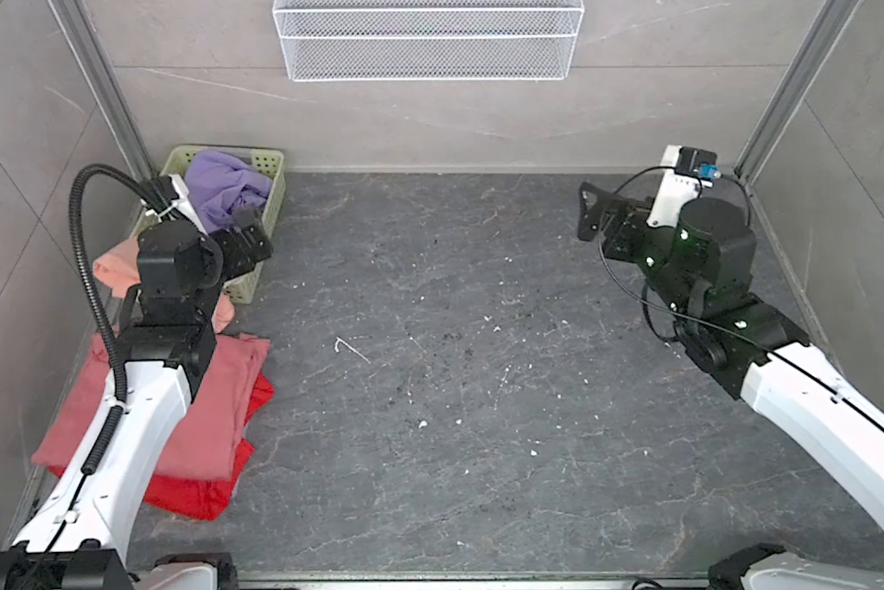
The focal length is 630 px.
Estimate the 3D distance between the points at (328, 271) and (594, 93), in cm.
55.9
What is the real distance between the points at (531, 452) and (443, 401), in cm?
14.3
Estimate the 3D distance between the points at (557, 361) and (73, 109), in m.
0.880
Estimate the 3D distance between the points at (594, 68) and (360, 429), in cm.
70.5
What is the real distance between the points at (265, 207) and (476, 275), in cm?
37.8
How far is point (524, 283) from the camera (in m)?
1.072
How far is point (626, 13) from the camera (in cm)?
100.6
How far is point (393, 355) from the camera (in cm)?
98.1
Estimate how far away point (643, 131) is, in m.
1.195
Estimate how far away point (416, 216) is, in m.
1.161
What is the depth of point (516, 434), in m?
0.903
